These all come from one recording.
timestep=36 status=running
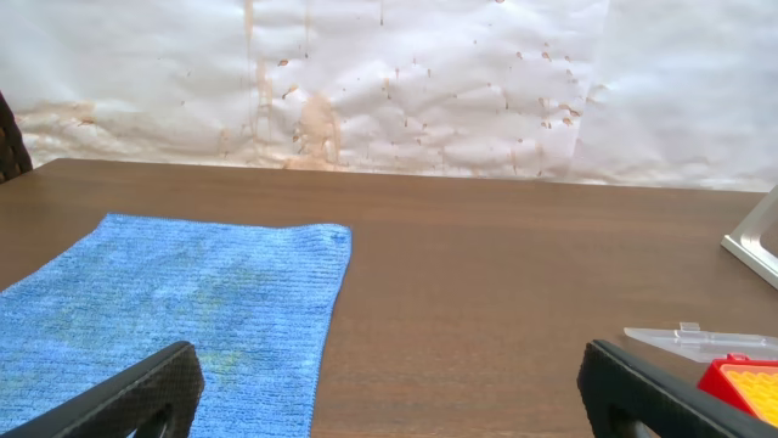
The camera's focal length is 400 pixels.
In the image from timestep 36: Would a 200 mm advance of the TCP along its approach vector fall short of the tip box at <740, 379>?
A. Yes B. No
B
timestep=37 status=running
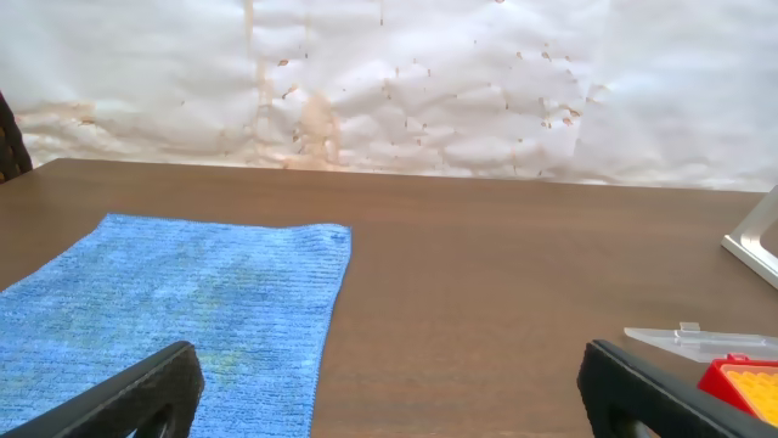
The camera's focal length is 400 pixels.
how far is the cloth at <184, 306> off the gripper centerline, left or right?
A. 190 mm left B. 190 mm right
A
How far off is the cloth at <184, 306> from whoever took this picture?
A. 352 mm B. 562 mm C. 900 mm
A
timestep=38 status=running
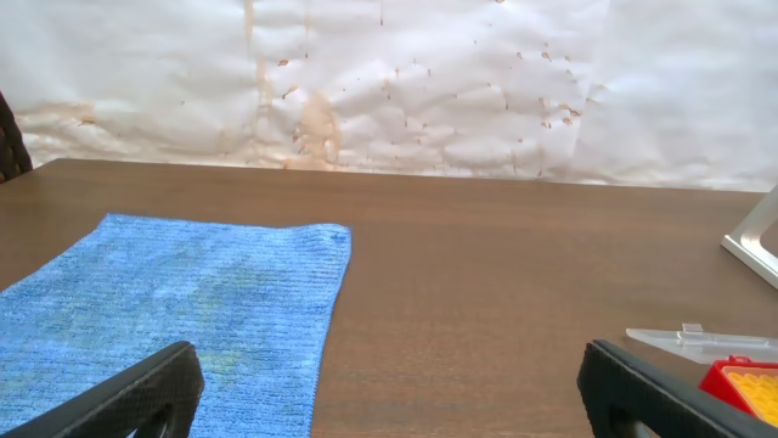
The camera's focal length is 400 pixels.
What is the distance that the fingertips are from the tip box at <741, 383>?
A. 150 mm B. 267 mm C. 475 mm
B
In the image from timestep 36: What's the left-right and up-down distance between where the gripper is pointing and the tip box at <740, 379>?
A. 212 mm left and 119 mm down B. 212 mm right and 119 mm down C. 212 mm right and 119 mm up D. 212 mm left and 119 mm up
B
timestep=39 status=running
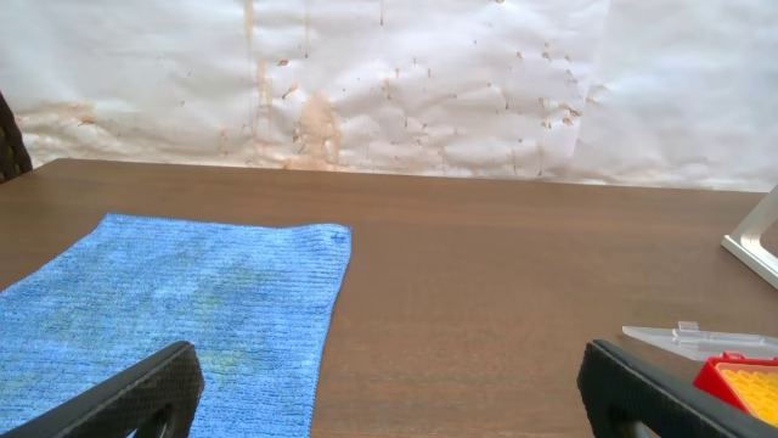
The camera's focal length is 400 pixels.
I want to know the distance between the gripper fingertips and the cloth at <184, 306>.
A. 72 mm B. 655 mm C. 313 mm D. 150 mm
C
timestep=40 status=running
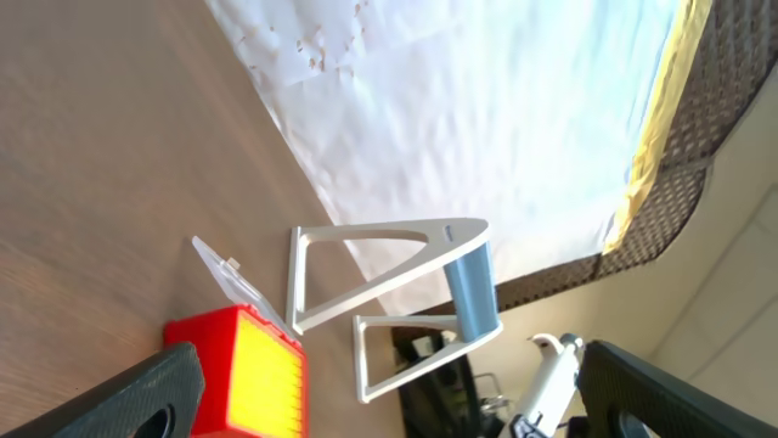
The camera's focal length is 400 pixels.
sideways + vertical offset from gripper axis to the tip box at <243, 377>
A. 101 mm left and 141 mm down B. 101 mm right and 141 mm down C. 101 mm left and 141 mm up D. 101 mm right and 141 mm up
A
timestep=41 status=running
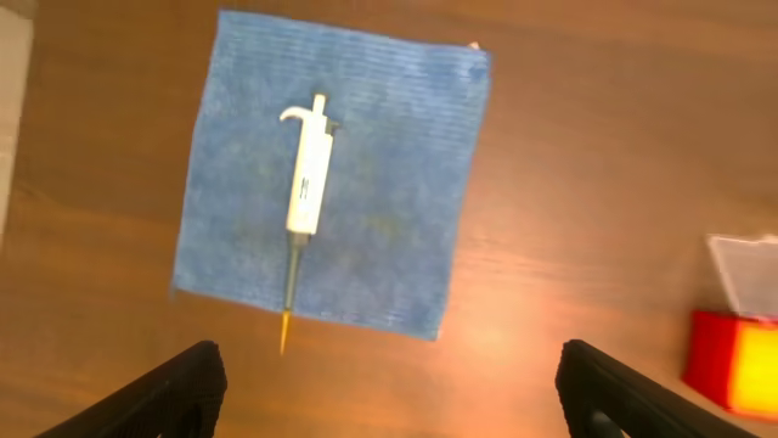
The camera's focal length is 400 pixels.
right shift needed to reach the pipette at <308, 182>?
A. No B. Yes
A
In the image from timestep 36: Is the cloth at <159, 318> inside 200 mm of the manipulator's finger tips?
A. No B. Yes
A
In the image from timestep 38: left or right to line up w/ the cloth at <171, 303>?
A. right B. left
B
